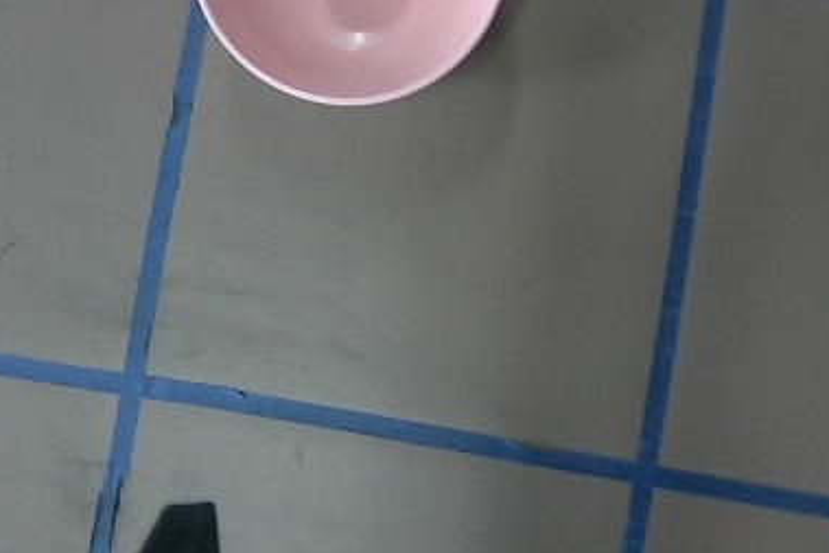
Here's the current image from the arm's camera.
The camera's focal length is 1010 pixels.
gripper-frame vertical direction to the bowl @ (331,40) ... up
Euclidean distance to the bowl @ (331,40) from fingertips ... 338 mm
